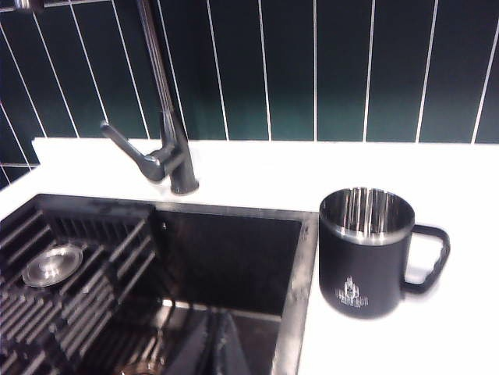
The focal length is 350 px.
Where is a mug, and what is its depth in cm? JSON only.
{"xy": [366, 250], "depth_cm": 30.1}
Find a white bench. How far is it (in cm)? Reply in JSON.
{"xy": [437, 328], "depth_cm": 33.8}
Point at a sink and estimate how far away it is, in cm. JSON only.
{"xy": [226, 258], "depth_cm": 55.6}
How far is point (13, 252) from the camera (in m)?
0.556
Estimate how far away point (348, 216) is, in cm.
36.8
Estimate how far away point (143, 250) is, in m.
0.554
